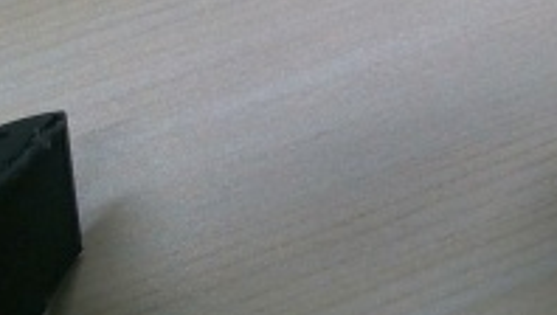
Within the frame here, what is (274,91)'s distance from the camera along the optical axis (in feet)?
0.456

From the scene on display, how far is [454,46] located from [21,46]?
102 mm

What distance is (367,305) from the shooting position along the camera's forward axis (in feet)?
0.404

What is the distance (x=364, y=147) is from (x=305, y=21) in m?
0.035

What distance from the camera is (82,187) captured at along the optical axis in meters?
0.133

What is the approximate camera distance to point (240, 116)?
13.7 cm

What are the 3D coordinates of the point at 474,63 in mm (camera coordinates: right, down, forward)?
(46, -22, 140)

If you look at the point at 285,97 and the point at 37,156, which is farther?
the point at 285,97

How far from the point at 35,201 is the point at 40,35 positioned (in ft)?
0.236

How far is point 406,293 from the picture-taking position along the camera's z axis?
124 mm

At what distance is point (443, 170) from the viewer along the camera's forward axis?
0.132m

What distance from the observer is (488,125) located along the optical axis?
135 millimetres

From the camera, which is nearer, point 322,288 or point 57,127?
point 57,127

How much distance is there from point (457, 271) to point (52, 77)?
9.9 centimetres

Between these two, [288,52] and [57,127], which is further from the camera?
[288,52]

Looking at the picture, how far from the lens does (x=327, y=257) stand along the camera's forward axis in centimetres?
12.6

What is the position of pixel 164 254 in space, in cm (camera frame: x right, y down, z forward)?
(-2.3, 2.0, 12.7)

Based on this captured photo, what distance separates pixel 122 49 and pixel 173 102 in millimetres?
19

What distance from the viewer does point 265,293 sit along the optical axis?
124 mm

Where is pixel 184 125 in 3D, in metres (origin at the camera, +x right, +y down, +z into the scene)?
(-0.021, -0.007, 0.137)

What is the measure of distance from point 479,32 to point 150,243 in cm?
9.0
